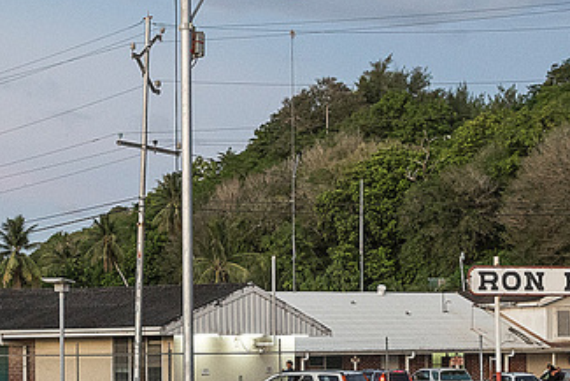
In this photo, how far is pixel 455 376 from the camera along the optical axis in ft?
156

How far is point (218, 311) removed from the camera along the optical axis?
3554 centimetres

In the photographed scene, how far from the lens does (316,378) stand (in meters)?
32.8

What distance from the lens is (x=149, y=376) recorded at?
34.0m

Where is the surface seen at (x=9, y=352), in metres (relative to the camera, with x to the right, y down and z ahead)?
(-7.69, 4.50, 36.01)

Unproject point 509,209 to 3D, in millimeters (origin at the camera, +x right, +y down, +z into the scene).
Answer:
(13514, 1198, 79442)

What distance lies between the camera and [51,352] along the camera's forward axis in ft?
117

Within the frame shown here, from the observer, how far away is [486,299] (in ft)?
201

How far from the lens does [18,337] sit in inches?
1397

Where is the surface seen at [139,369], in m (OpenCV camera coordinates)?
(-3.25, 4.00, 28.92)

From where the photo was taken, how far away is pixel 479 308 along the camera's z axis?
58.7 m

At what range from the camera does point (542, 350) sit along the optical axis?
54.2 metres
